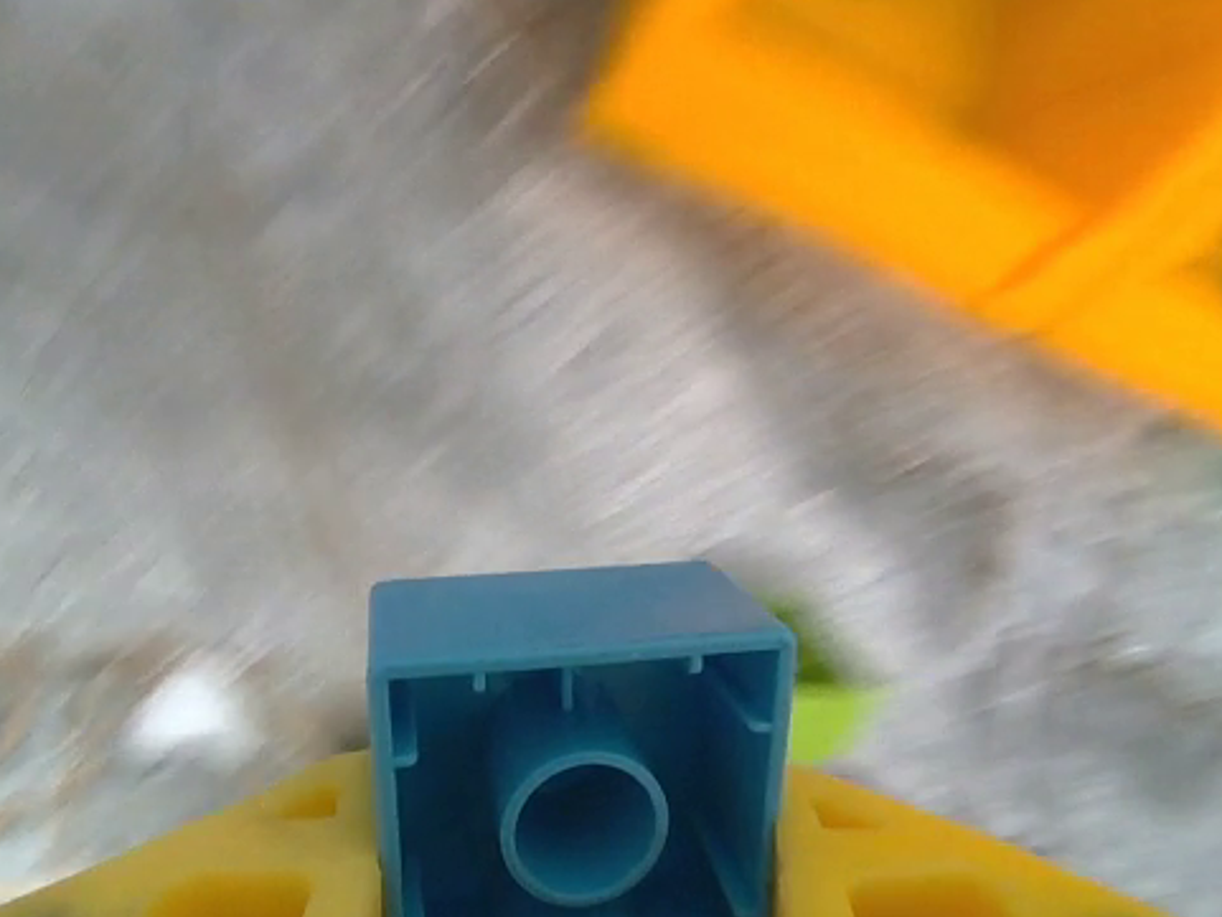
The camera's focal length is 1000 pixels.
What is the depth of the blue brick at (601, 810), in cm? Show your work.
Real size ~ 2.9 cm
Endpoints: (379, 810), (776, 810)
Apparent size = 776 - 379 = 397 px
Distance = focal length * real size / apparent size = 1000 * 2.9 / 397 = 7.3 cm
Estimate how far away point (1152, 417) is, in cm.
29.2
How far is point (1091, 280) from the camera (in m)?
0.218
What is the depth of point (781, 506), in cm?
23.6
